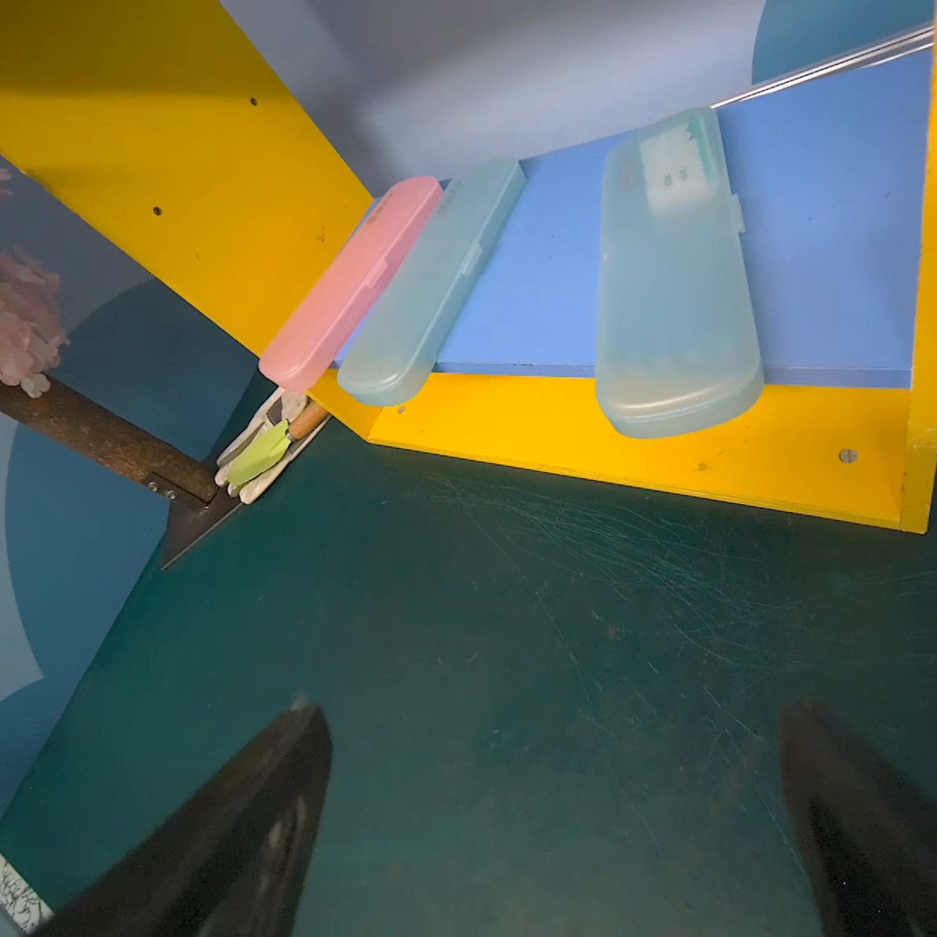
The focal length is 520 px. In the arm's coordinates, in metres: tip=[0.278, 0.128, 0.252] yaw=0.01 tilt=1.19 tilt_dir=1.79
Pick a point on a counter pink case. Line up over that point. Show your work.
Counter pink case: at (334, 307)
Spot straight below the gripper: (774, 838)
Gap right in the picture ≈ -0.233 m
Gap up in the picture ≈ 0.325 m
Picture right, in the arm's axes = (cos(yaw), sin(yaw)) = (cos(0.01), sin(0.01)) = (1.000, 0.010)
Picture up, in the arm's axes = (-sin(yaw), cos(yaw)) = (-0.010, 1.000)
Move = gap right × picture right + gap up × picture up = -0.233 × (1.000, 0.010) + 0.325 × (-0.010, 1.000) = (-0.236, 0.323) m
Target = tip + move = (0.278, 0.128) + (-0.236, 0.323) = (0.042, 0.451) m
Distance to move = √((-0.236)² + 0.323²) = 0.400 m
Lined up before the move (within 0.02 m)? 0.400 ≥ 0.02, so no
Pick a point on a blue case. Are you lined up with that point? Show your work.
Blue case: at (407, 326)
Spot straight below the gripper: (774, 838)
Gap right in the picture ≈ -0.148 m
Gap up in the picture ≈ 0.261 m
Picture right, in the arm's axes = (cos(yaw), sin(yaw)) = (cos(0.01), sin(0.01)) = (1.000, 0.010)
Picture up, in the arm's axes = (-sin(yaw), cos(yaw)) = (-0.010, 1.000)
Move = gap right × picture right + gap up × picture up = -0.148 × (1.000, 0.010) + 0.261 × (-0.010, 1.000) = (-0.151, 0.260) m
Target = tip + move = (0.278, 0.128) + (-0.151, 0.260) = (0.127, 0.388) m
Distance to move = √((-0.151)² + 0.260²) = 0.301 m
Lined up (within 0.02 m)? 0.301 ≥ 0.02, so no
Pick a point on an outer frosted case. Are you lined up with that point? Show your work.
Outer frosted case: at (678, 340)
Spot straight below the gripper: (774, 838)
Gap right in the picture ≈ 0.024 m (measured in the arm's xy plane; from this camera angle, the point appears left of the landing spot)
Gap up in the picture ≈ 0.170 m
Picture right, in the arm's axes = (cos(yaw), sin(yaw)) = (cos(0.01), sin(0.01)) = (1.000, 0.010)
Picture up, in the arm's axes = (-sin(yaw), cos(yaw)) = (-0.010, 1.000)
Move = gap right × picture right + gap up × picture up = 0.024 × (1.000, 0.010) + 0.170 × (-0.010, 1.000) = (0.022, 0.170) m
Target = tip + move = (0.278, 0.128) + (0.022, 0.170) = (0.300, 0.298) m
Distance to move = √(0.022² + 0.170²) = 0.171 m
Lined up (within 0.02 m)? 0.171 ≥ 0.02, so no
